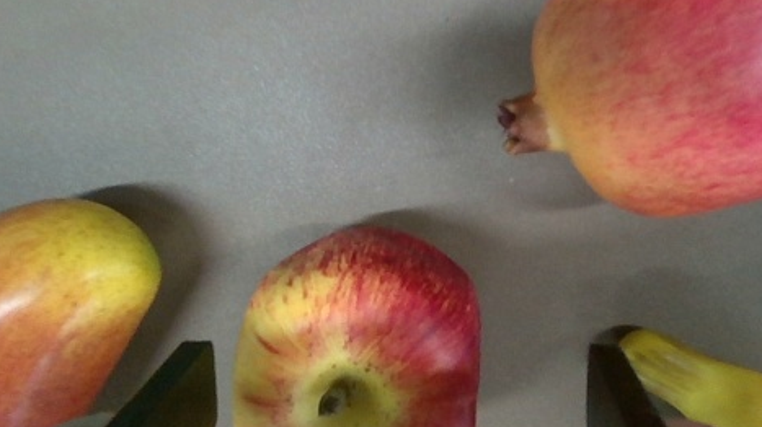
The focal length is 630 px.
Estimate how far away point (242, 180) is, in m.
0.212
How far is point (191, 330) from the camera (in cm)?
21.7
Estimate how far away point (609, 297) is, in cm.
20.7
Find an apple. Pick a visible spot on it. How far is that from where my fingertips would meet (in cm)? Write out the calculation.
Where the fingertips would meet: at (401, 379), depth ≈ 16.4 cm
Apple: at (359, 369), depth ≈ 14.9 cm
Ahead = object depth - fingertip depth = 14.9 - 16.4 = -1.5 cm
Right of the fingertips ≈ -0.9 cm
Down from the fingertips ≈ -0.8 cm
Distance = √(ahead² + right² + down²) = √((-1.5)² + (-0.9)² + (-0.8)²) = 1.9 cm
